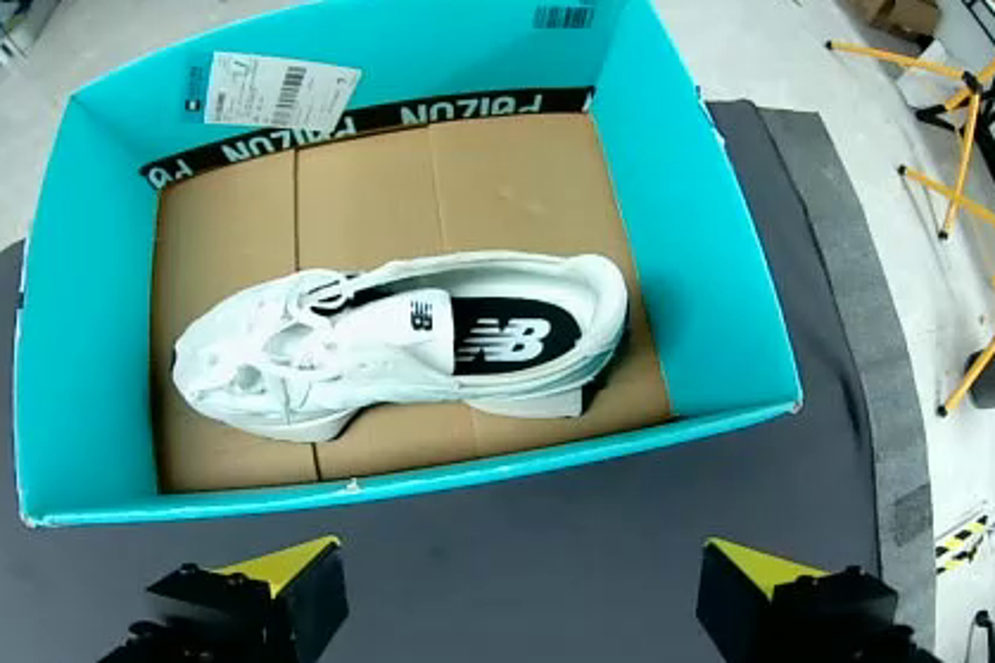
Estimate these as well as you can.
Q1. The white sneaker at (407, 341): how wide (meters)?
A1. 0.077 meters

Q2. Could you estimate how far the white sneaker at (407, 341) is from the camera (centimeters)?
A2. 25.4 centimeters

